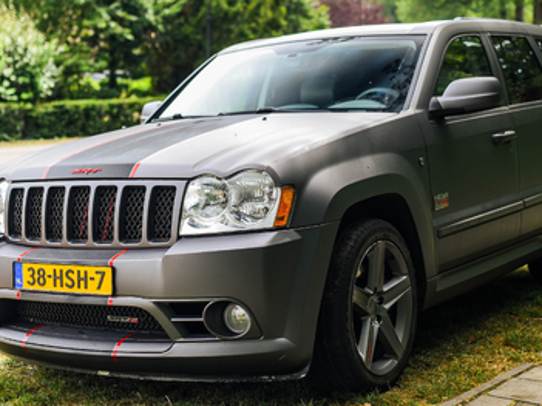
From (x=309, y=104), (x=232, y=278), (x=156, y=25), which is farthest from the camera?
(x=156, y=25)

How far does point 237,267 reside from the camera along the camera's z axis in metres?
3.59

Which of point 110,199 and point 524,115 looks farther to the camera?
point 524,115

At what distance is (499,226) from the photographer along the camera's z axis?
17.1 feet

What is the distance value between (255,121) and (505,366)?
1.77 metres

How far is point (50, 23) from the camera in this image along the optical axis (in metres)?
33.0

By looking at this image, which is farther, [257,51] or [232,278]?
[257,51]

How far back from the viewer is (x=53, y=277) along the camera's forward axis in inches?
153

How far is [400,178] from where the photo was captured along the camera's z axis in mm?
4296

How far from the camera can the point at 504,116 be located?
5.38 metres

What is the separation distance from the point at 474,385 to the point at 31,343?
2.05m

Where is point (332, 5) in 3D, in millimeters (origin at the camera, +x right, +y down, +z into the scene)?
(4879, -15610, 72134)

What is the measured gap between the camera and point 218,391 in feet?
14.0

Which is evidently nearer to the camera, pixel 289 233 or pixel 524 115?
pixel 289 233

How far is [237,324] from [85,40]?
32.5m

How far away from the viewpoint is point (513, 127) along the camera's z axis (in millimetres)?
5452

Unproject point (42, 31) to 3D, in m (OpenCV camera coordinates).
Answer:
(-8.20, -6.15, 32.76)

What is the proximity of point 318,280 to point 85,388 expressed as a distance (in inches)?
53.8

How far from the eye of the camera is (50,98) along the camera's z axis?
28040mm

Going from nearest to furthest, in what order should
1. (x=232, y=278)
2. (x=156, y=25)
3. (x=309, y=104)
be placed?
(x=232, y=278) < (x=309, y=104) < (x=156, y=25)

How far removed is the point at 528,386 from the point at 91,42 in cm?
3247

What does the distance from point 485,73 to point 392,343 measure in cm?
202

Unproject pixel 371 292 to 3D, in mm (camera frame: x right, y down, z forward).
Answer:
(454, 405, 4128)
